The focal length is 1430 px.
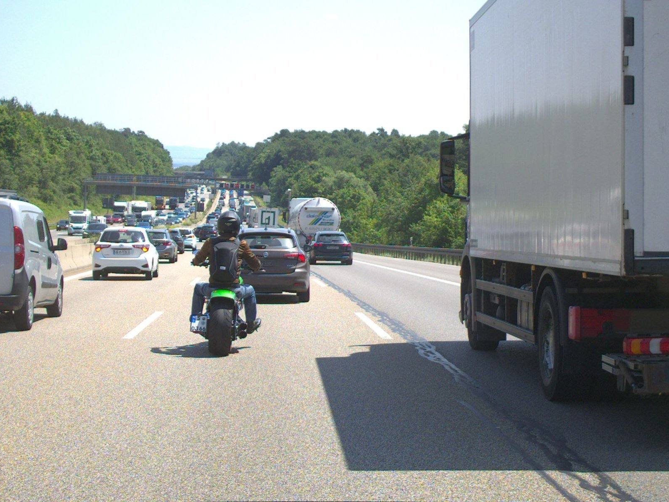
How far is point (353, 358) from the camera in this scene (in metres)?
16.2

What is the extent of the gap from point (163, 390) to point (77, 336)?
6183 millimetres

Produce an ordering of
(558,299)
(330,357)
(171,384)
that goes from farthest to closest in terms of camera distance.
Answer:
(330,357)
(171,384)
(558,299)

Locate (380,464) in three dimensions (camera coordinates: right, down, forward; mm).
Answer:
(296, 1354, 9181)

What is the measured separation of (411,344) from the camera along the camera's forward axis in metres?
18.2

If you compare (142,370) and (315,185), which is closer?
(142,370)

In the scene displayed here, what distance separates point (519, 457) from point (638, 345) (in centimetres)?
190

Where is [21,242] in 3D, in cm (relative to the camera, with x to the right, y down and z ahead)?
(-420, -12, 1911)

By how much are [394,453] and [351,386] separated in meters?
4.00

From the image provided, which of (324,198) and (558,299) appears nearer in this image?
(558,299)

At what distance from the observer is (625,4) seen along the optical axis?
9.70 meters

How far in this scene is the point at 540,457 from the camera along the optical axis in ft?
30.8

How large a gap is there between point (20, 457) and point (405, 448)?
2.58 metres

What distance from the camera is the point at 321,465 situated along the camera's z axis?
357 inches

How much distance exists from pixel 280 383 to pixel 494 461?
15.2 feet

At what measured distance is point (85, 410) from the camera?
11.6 m

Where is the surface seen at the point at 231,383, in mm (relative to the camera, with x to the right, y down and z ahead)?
(-985, 1254, 13616)

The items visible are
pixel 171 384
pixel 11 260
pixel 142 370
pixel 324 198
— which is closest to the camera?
pixel 171 384

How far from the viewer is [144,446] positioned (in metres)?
9.76

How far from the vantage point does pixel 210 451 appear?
9.60 m

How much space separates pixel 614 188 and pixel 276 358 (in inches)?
266

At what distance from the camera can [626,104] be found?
9679 millimetres

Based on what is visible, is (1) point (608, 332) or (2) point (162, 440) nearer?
(2) point (162, 440)
